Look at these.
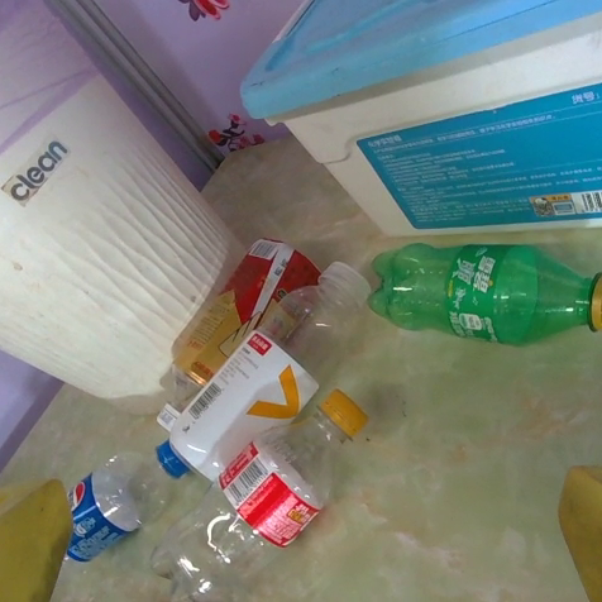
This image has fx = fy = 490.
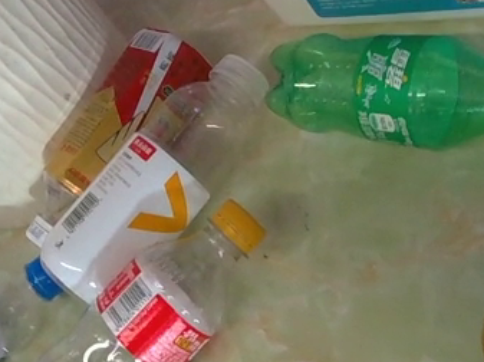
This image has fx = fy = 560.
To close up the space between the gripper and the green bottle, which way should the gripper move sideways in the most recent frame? right
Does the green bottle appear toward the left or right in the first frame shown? right
